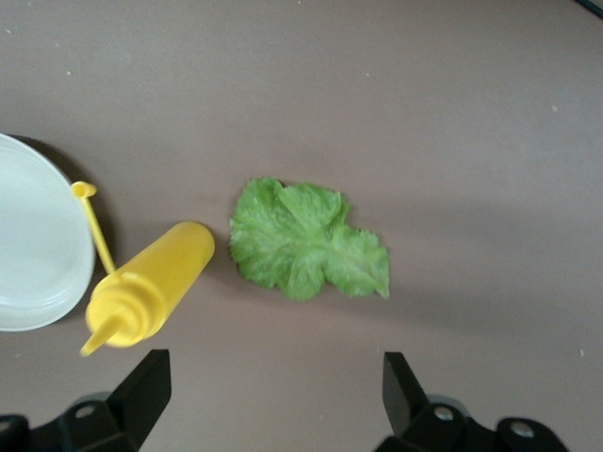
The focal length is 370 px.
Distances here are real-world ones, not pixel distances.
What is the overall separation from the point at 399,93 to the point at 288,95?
0.097 m

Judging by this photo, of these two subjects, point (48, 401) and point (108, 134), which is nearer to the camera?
point (108, 134)

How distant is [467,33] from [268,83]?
175 millimetres

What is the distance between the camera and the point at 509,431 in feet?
0.311

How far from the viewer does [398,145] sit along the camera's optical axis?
33.1 cm

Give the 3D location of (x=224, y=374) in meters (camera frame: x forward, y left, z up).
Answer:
(0.397, 0.087, -0.161)

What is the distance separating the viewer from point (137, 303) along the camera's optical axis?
21.6 centimetres

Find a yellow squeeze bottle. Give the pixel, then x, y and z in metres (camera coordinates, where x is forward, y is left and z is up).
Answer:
(151, 287), at (0.228, 0.096, -0.038)

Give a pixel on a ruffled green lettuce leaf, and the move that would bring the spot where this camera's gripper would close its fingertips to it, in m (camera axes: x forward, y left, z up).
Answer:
(307, 241), offset (0.180, -0.014, 0.047)

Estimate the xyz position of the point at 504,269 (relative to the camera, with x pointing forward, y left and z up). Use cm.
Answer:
(35.6, -19.7, -4.1)

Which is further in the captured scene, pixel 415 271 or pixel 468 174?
pixel 415 271

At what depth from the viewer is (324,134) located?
0.330 meters

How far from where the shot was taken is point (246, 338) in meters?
0.385

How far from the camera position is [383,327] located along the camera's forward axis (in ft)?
1.233

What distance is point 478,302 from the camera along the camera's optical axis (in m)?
0.365

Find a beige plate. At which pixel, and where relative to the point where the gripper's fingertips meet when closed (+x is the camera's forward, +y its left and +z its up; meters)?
(33, 245), offset (0.198, 0.260, 0.042)

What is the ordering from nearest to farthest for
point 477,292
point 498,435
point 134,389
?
point 498,435 < point 134,389 < point 477,292

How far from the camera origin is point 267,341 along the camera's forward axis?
0.385 metres

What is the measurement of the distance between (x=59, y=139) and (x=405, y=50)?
32.6 cm

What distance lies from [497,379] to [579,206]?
7.65 inches
